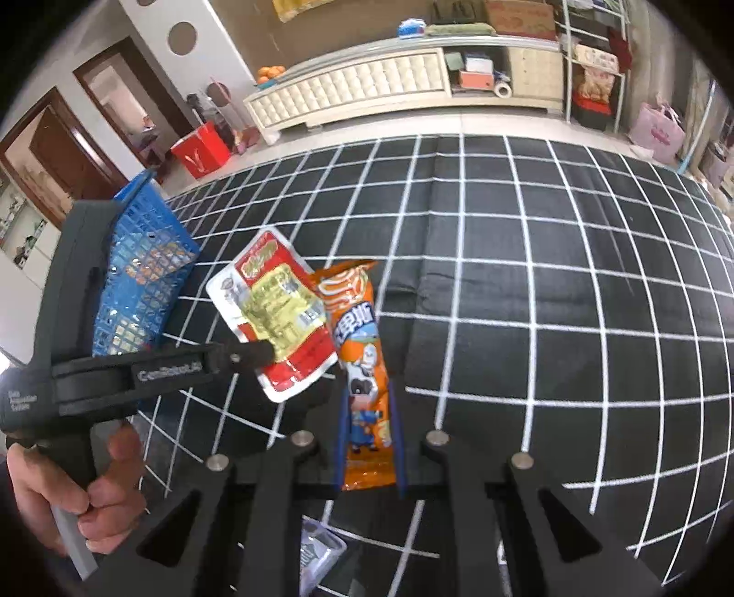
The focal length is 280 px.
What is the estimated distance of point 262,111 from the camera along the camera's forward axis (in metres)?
1.286

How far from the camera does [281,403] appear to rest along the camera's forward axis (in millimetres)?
178

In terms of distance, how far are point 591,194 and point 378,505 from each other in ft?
0.973

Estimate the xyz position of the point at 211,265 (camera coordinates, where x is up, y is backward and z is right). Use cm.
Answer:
(5.3, -28.3, -18.1)

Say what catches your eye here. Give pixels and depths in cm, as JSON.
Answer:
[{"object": "orange snack stick", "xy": [363, 368], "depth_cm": 11.3}]

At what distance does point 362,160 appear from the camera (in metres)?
0.290

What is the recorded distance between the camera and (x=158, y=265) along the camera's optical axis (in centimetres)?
24.1

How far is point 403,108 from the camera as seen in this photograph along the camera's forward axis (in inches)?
46.33

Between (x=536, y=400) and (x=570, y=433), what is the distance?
0.099 feet

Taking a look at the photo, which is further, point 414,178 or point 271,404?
point 414,178

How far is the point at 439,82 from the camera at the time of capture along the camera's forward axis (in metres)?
0.999

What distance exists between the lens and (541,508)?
0.147ft

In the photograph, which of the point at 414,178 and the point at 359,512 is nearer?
the point at 359,512

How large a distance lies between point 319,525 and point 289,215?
10.91 inches

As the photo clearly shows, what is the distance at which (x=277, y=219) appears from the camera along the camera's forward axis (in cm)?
28.1

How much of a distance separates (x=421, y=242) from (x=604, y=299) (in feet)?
0.471

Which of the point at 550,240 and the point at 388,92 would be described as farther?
the point at 388,92

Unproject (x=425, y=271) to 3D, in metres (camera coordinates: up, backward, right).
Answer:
(0.028, -0.194, 0.040)
